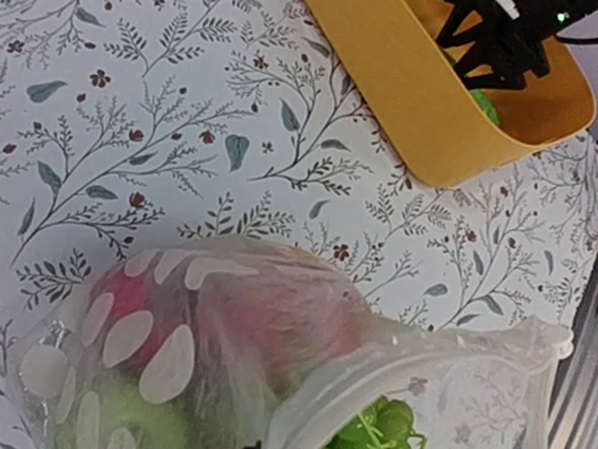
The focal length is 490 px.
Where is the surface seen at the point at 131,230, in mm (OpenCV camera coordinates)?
(-116, 4, 325)

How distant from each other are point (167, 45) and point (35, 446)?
329mm

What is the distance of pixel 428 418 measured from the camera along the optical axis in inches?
13.97

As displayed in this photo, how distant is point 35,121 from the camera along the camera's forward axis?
0.323 metres

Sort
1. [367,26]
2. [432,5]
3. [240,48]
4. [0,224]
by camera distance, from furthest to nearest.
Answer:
[432,5] > [240,48] > [367,26] > [0,224]

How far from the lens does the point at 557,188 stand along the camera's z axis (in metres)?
0.527

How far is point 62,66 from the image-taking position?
34.6cm

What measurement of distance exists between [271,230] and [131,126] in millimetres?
133

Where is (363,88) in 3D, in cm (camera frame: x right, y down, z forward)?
(6.0, -12.4, 43.4)

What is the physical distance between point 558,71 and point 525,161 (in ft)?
0.368

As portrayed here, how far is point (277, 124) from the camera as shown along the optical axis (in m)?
0.404

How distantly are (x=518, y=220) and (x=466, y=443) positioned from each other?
237 mm

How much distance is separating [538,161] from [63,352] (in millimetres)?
524

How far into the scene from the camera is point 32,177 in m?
0.309

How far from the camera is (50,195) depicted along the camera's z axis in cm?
31.0

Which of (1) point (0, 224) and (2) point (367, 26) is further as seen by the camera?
(2) point (367, 26)

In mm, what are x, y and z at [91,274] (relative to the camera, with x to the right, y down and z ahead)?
(-138, 34, 304)

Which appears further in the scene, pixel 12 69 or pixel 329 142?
pixel 329 142

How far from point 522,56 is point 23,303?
43.3 cm

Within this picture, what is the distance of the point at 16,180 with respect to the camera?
0.303 meters

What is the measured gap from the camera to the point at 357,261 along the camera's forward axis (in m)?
0.386

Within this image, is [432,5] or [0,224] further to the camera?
[432,5]

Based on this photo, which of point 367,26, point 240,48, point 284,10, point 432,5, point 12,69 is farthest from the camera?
point 432,5
